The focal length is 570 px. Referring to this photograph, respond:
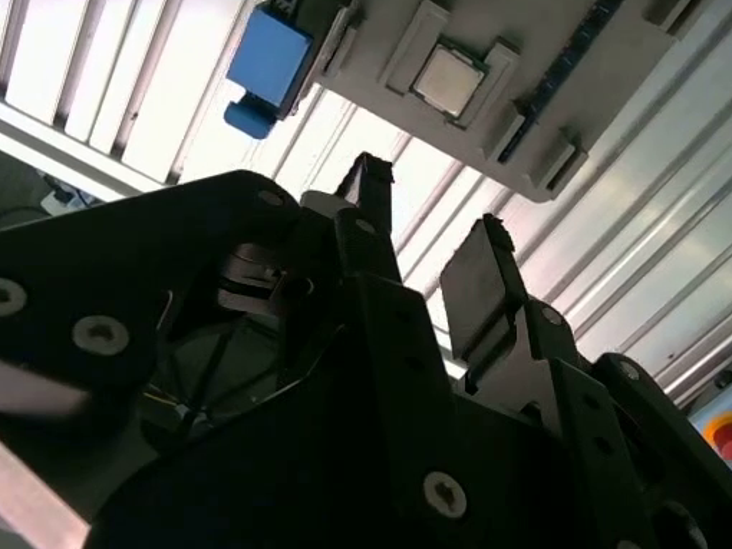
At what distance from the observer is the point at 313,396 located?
0.268ft

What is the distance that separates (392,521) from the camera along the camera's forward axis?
6.4 cm

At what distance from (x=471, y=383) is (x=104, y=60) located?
0.334 m

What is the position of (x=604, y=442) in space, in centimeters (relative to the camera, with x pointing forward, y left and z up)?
(8.8, -3.7, -2.6)

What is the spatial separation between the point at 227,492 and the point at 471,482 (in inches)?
1.15

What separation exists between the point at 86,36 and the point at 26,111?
0.072m

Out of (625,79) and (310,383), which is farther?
(625,79)

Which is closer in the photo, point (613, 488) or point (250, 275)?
point (613, 488)

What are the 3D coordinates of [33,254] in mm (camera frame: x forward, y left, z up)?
(79, 45, 3)

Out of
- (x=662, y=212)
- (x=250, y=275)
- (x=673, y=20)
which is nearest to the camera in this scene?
(x=250, y=275)

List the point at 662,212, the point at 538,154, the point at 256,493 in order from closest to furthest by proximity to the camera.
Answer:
the point at 256,493 → the point at 538,154 → the point at 662,212

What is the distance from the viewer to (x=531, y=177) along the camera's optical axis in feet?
1.163

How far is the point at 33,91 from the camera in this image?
1.211 ft

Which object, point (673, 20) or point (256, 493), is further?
point (673, 20)

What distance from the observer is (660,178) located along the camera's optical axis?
364 millimetres

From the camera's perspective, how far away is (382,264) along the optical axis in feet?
0.362

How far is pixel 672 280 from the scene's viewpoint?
0.406 metres

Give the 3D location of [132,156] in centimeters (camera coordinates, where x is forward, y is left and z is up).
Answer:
(38.9, 15.8, 8.0)

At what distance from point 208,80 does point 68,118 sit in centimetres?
10.3

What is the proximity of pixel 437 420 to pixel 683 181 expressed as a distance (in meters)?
0.359

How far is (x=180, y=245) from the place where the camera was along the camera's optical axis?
9.2 cm

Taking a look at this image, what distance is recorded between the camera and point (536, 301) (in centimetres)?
12.8

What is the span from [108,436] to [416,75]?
30.0cm
